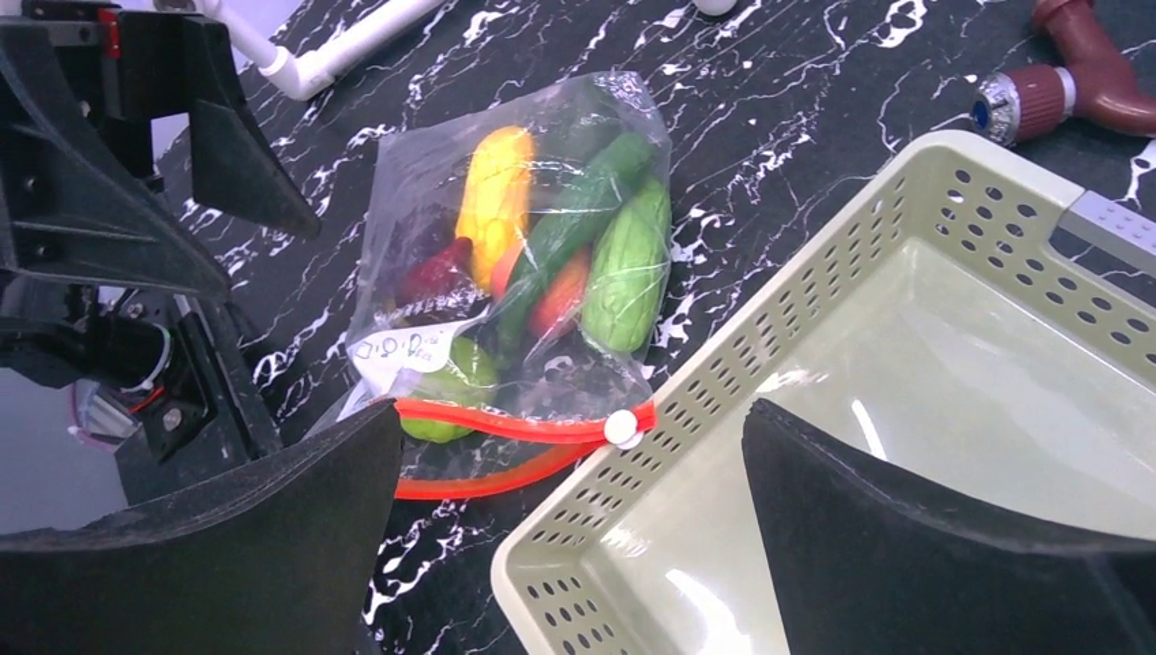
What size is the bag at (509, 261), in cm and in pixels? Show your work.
Physical size: about 25.5 cm
Endpoints: (497, 491), (519, 98)
Apparent size = sqrt((519 - 497)^2 + (491 - 98)^2) = 394 px
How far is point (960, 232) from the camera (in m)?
0.29
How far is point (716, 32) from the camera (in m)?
0.43
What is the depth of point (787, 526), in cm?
11.6
